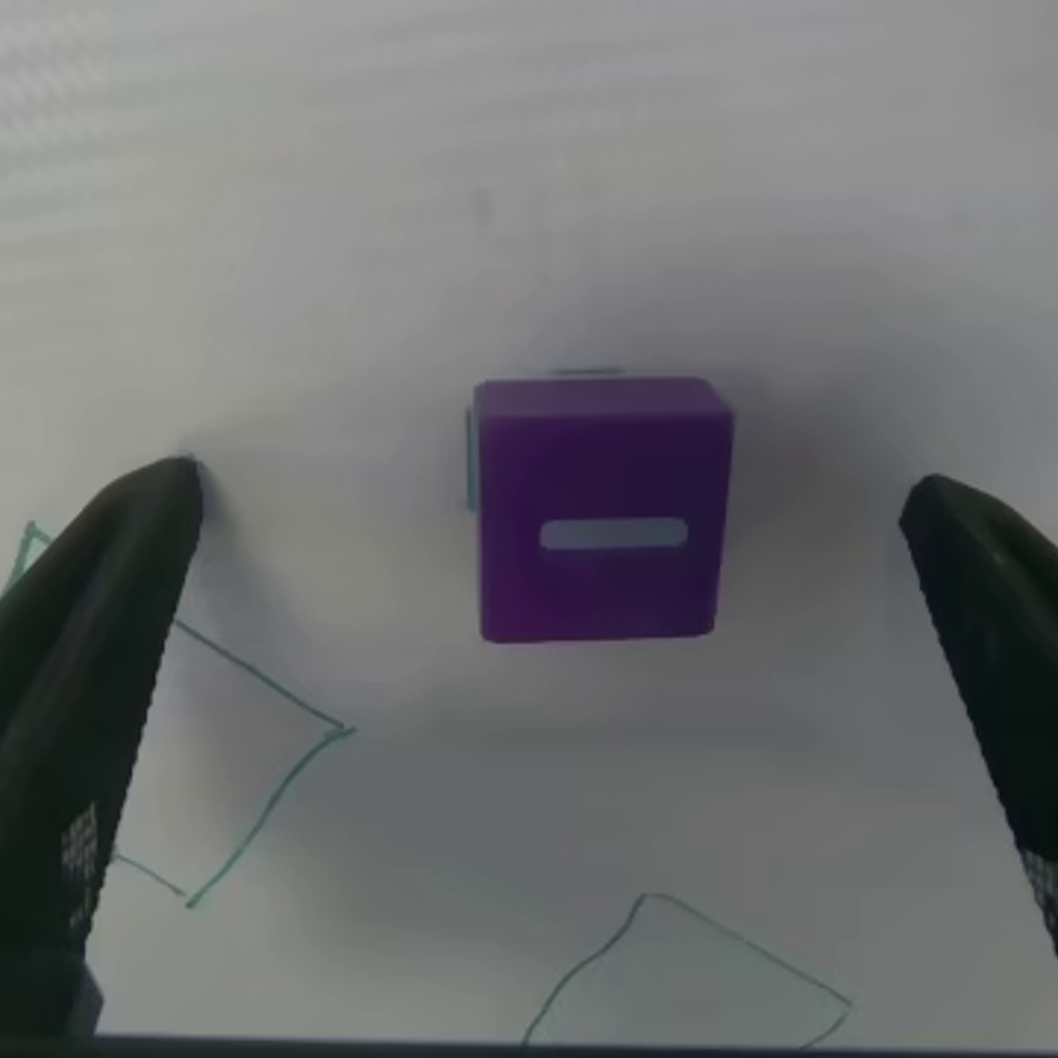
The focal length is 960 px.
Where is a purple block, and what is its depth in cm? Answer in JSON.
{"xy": [606, 451], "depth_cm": 11.0}
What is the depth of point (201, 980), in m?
0.162
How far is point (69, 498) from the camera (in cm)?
12.5
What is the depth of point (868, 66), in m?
0.108
